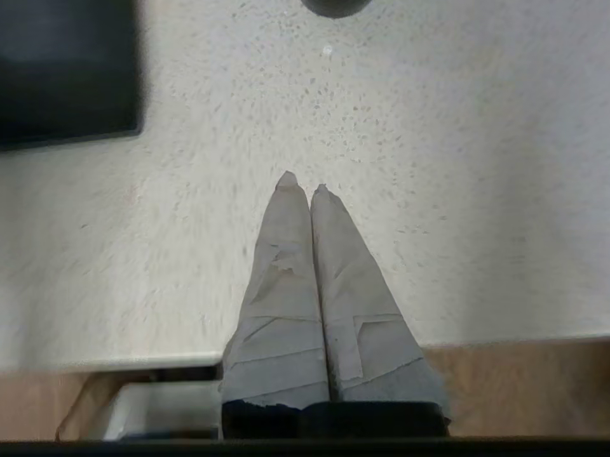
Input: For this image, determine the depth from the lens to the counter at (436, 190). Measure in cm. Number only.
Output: 26.1
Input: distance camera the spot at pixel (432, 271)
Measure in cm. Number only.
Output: 25.4
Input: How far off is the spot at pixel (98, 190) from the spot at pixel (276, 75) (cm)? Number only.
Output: 13.6
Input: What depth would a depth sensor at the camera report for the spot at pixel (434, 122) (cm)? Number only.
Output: 26.7
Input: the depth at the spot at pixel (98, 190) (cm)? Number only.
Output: 25.1
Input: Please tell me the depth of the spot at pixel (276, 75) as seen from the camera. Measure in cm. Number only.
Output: 26.6
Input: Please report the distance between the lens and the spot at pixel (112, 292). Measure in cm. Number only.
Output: 24.6
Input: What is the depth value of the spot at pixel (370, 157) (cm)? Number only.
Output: 26.3
